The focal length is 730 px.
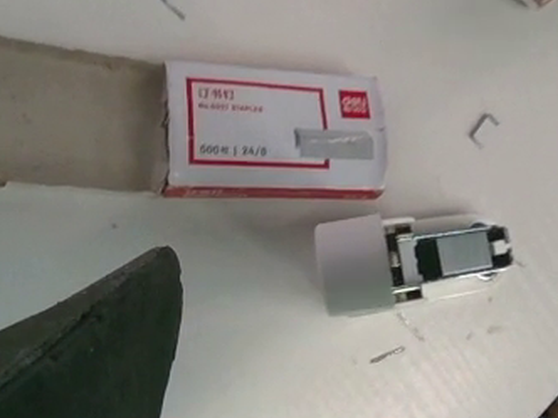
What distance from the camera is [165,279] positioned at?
0.468 feet

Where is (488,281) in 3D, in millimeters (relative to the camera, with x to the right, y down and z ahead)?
(70, 24, 235)

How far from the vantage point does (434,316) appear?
240 millimetres

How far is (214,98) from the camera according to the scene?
0.703 feet

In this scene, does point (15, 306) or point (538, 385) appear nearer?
point (15, 306)

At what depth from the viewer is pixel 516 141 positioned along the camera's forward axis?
26.3cm

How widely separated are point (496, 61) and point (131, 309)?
192 mm

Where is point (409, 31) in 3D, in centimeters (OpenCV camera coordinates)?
(4.7, -6.4, 25.6)

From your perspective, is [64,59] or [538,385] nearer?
[64,59]

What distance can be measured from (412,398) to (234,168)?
3.69 inches

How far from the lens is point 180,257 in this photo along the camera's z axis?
0.218 metres

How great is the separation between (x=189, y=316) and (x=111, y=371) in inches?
3.91

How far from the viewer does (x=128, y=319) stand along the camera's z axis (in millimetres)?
123

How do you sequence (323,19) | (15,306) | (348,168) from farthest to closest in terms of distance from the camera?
(323,19), (348,168), (15,306)

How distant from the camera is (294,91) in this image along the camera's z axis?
22.3 centimetres

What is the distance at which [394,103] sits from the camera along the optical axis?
0.249 meters

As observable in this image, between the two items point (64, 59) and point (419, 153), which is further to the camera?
point (419, 153)

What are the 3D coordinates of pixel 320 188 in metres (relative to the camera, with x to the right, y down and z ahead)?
(0.013, -0.006, 0.221)

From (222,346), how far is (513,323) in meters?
0.103

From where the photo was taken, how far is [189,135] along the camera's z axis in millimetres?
209

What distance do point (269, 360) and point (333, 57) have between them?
0.101 metres

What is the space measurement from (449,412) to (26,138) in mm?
154

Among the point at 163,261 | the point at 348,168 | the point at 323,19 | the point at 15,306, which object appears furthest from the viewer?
the point at 323,19
